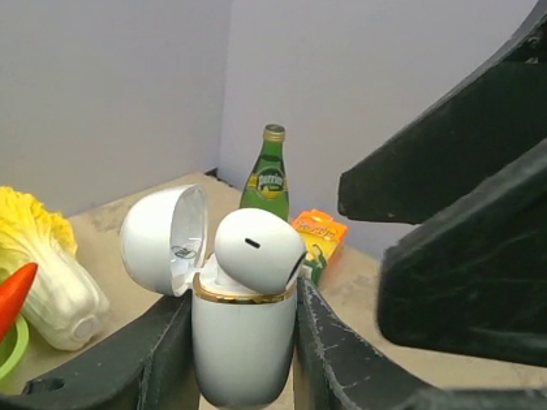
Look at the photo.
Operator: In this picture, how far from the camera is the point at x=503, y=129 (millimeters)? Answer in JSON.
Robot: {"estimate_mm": 146}
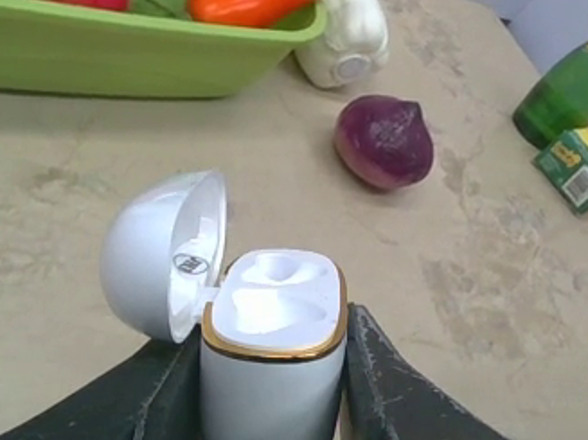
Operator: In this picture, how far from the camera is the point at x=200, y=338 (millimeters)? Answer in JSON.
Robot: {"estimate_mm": 118}
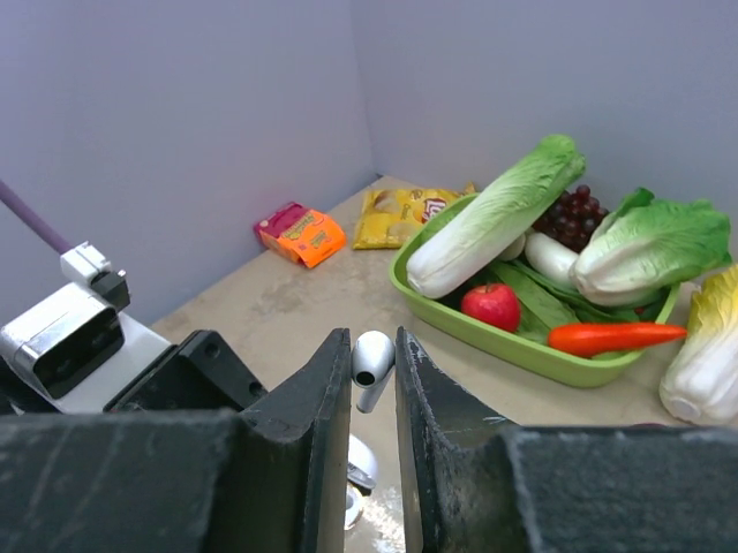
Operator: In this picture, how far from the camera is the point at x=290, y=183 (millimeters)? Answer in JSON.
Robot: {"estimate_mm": 912}
